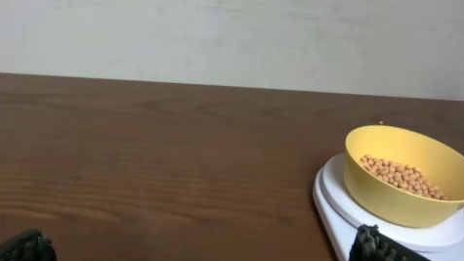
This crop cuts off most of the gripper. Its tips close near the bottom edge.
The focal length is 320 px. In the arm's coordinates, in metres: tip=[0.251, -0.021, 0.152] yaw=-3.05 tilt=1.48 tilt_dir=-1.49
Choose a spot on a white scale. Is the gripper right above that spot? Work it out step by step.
White scale: pixel (450, 243)
Going straight down, the gripper lands: below the image
Error right in the image ~ 0.229 m
Error up in the image ~ 0.123 m
Image right, in the arm's axes = (cos(yaw), sin(yaw)) = (cos(-3.05), sin(-3.05)) = (-0.996, -0.091)
Image up, in the arm's axes = (-sin(yaw), cos(yaw)) = (0.091, -0.996)
Move = error right * image right + error up * image up = 0.229 * (-0.996, -0.091) + 0.123 * (0.091, -0.996) = (-0.217, -0.143) m
Target = tip + move = (0.251, -0.021) + (-0.217, -0.143) = (0.034, -0.164) m
Distance to move = sqrt((-0.217)**2 + (-0.143)**2) = 0.260 m
Lined up (within 0.02 m)? 0.260 >= 0.02, so no
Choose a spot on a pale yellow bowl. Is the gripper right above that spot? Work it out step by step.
Pale yellow bowl: pixel (392, 143)
Going straight down, the gripper lands: below the image
Error right in the image ~ 0.218 m
Error up in the image ~ 0.232 m
Image right, in the arm's axes = (cos(yaw), sin(yaw)) = (cos(-3.05), sin(-3.05)) = (-0.996, -0.091)
Image up, in the arm's axes = (-sin(yaw), cos(yaw)) = (0.091, -0.996)
Move = error right * image right + error up * image up = 0.218 * (-0.996, -0.091) + 0.232 * (0.091, -0.996) = (-0.196, -0.251) m
Target = tip + move = (0.251, -0.021) + (-0.196, -0.251) = (0.055, -0.272) m
Distance to move = sqrt((-0.196)**2 + (-0.251)**2) = 0.318 m
Lined up (within 0.02 m)? 0.318 >= 0.02, so no
